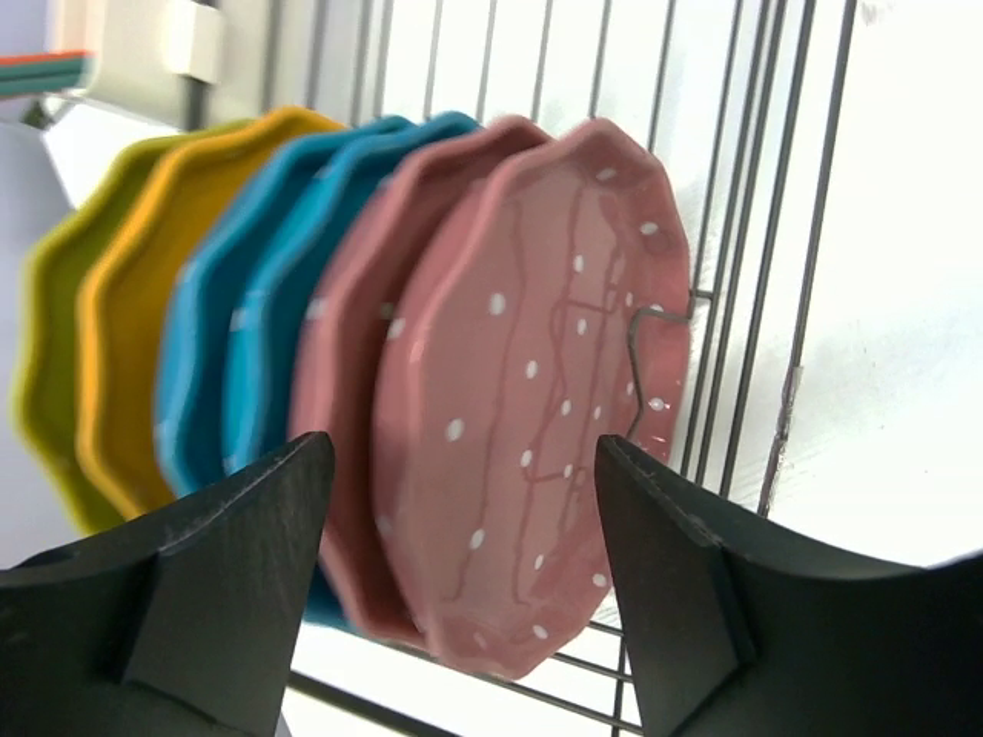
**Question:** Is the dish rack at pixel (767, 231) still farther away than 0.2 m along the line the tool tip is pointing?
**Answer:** Nope

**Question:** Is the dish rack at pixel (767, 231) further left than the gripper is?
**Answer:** Nope

